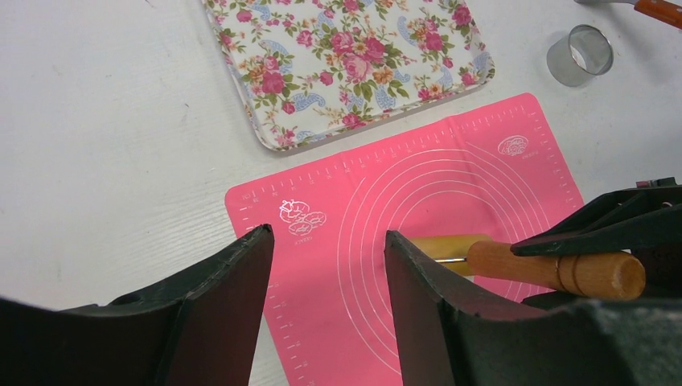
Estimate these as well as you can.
Relative to the gripper, the wooden rolling pin at pixel (x=602, y=275) is on the right.
The depth of the floral tray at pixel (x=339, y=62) is 0.382 m.
Taken left-right from the claw, the floral tray is located 0.003 m to the right.
